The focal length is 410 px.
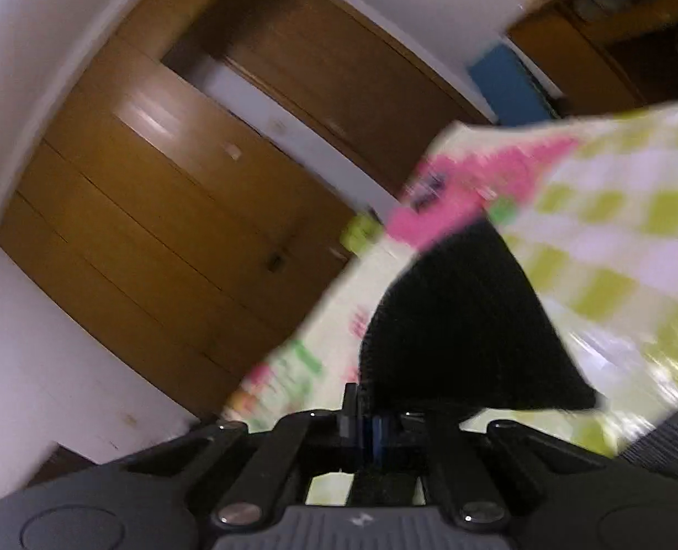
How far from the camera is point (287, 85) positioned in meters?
2.535

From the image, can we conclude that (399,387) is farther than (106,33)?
No

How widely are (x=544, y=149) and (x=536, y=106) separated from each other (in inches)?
60.17

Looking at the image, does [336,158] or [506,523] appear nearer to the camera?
[506,523]

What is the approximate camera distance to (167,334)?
2343mm

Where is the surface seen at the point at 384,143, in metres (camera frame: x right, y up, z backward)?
(0.292, 0.872, -2.611)

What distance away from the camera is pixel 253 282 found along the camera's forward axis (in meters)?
2.289

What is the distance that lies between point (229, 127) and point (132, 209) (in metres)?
0.736

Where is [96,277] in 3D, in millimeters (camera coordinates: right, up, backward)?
(-1520, 7, -2259)

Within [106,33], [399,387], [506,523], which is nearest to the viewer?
[506,523]

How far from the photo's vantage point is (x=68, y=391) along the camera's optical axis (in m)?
1.853

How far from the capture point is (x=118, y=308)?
230.7 centimetres

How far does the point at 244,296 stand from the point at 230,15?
195.8 cm

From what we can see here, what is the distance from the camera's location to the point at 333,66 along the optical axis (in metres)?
2.510

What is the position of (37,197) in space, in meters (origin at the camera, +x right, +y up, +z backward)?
(-1.976, 0.538, -2.134)

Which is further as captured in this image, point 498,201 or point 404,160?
point 404,160

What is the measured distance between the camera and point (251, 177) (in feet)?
7.140

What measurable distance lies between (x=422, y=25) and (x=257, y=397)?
90.41 inches

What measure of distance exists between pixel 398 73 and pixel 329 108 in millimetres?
527

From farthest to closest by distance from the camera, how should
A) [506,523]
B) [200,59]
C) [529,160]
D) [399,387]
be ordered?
1. [200,59]
2. [529,160]
3. [399,387]
4. [506,523]

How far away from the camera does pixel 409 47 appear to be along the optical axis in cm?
246.9

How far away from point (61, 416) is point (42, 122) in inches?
72.01

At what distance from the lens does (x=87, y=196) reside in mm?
2147
